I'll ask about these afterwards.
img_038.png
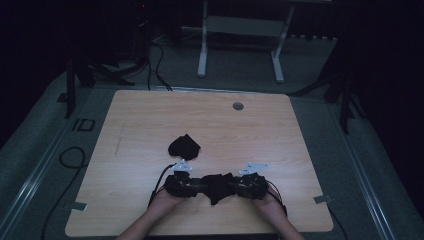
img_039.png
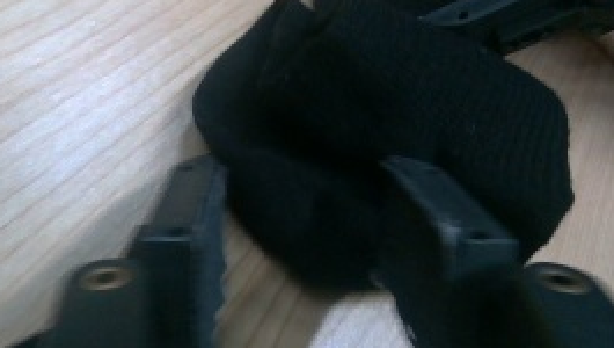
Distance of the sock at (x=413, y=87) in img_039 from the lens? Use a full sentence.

The camera depth at the sock at (x=413, y=87) in img_039 is 108 mm.

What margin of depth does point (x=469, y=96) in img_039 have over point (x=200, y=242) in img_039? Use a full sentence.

The depth of point (x=469, y=96) in img_039 exceeds that of point (x=200, y=242) in img_039 by 37 mm.

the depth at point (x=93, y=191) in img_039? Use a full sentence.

Measured from the camera, point (x=93, y=191) in img_039 is 102 mm away.

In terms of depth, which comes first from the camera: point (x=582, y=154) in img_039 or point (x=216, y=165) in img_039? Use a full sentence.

Comparing point (x=582, y=154) in img_039 with point (x=216, y=165) in img_039, the nearer to the camera is point (x=216, y=165) in img_039.

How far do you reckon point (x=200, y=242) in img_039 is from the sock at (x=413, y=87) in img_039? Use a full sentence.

A string stretched from point (x=200, y=242) in img_039 to the sock at (x=413, y=87) in img_039 would measure 59 mm.

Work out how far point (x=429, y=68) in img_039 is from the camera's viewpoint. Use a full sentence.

From the lens, point (x=429, y=68) in img_039 is about 109 mm away.

